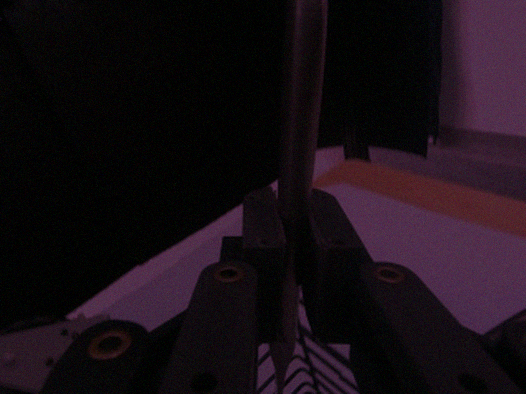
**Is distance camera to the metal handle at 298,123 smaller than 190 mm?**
yes

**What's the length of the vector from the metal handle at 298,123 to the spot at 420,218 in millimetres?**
about 392 mm

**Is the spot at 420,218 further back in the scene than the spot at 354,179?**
no

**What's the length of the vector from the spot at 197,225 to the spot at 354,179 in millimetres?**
about 914 mm

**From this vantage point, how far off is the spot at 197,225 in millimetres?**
about 1386 mm

